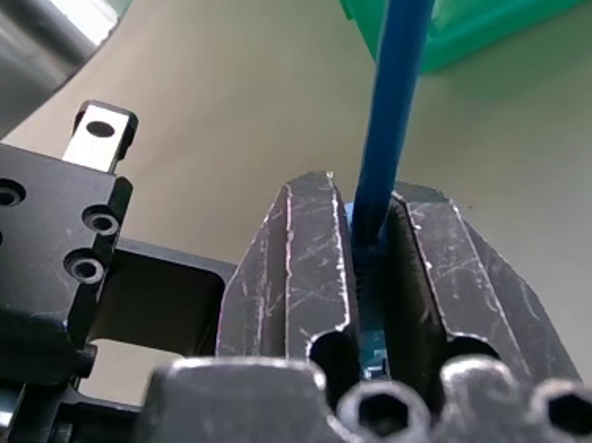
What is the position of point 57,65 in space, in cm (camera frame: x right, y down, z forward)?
(-2.6, -1.7, 6.8)

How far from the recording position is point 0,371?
8.9 cm

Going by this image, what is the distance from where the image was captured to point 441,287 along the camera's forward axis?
0.069 meters

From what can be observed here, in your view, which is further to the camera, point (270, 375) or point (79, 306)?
point (79, 306)

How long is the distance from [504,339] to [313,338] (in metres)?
0.019

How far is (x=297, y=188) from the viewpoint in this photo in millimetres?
91

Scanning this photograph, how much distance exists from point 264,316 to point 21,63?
3.7 centimetres

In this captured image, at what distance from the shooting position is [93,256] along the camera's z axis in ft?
0.334

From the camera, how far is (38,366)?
90 millimetres

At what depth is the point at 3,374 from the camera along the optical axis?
9.0 centimetres

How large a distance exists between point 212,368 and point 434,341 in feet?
0.079

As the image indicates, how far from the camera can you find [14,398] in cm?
9.1

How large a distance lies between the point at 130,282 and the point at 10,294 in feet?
0.105

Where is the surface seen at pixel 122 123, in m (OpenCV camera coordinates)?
(-0.038, -0.021, 0.135)

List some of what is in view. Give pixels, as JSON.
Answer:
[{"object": "blue cable", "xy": [408, 13]}]

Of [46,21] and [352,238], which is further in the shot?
[352,238]

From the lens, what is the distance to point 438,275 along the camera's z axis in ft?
0.233

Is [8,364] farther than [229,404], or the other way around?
[8,364]
